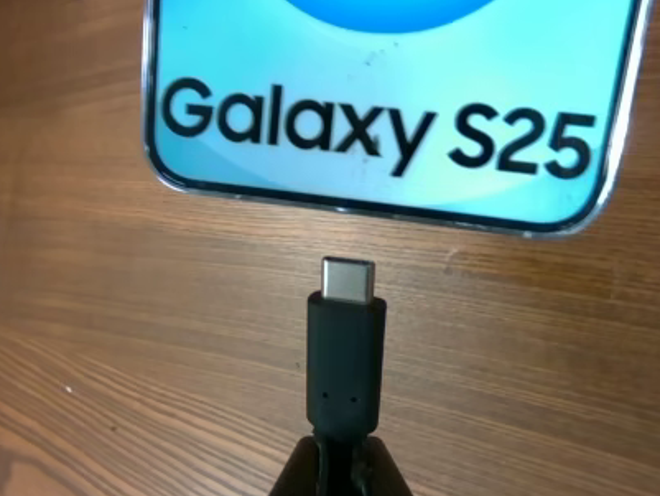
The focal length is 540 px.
Prompt: What's the distance from my viewpoint to the surface at (232, 463)? Tell me briefly.
Response: Around 368 mm.

Prompt: Check whether the distance from the camera to the surface at (277, 435) exceeds 240 mm.
Response: yes

Prompt: Which is more close to camera, the surface at (22, 391) or the surface at (474, 371)? Tell me briefly.
Response: The surface at (474, 371) is closer.

